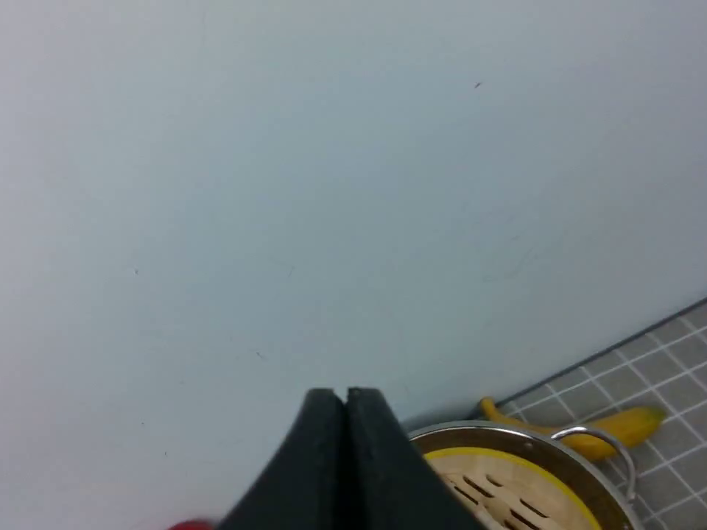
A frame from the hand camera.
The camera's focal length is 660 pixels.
does the surface at x=250, y=44 sit further than 80 centimetres away from the lens
a) Yes b) No
b
What's the depth to the surface at x=463, y=280?
a) 60 centimetres b) 29 centimetres
a
Is the surface at x=412, y=134 further back in the scene than the surface at x=649, y=280?
a) No b) Yes
a
